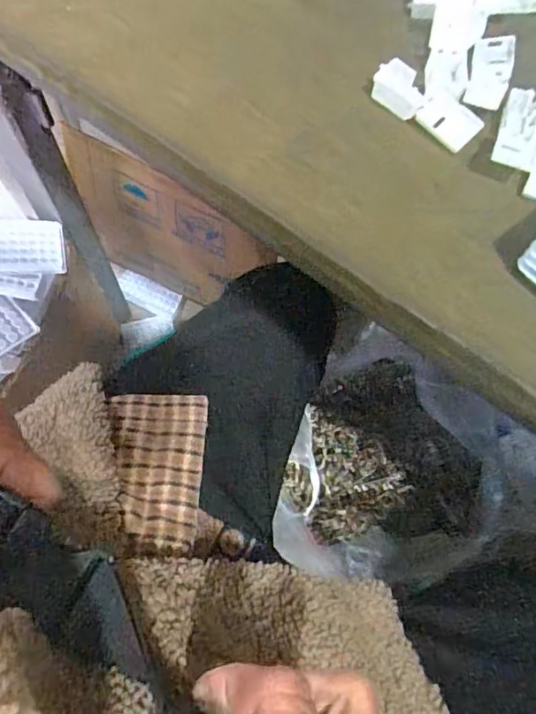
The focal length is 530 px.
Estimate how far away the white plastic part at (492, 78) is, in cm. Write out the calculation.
Edge pixels: (498, 36), (482, 109)
Actual span ≈ 3.8 cm
Apparent span = √((498 − 482)² + (109 − 36)²) = 75 px
Distance from the camera = focal length × actual span / apparent span = 530 × 3.8 / 75 = 26.9 cm
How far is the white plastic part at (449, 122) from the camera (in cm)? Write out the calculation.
Edge pixels: (424, 96), (472, 138)
Actual span ≈ 3.1 cm
Apparent span = √((472 − 424)² + (138 − 96)²) = 64 px
Distance from the camera = focal length × actual span / apparent span = 530 × 3.1 / 64 = 25.7 cm
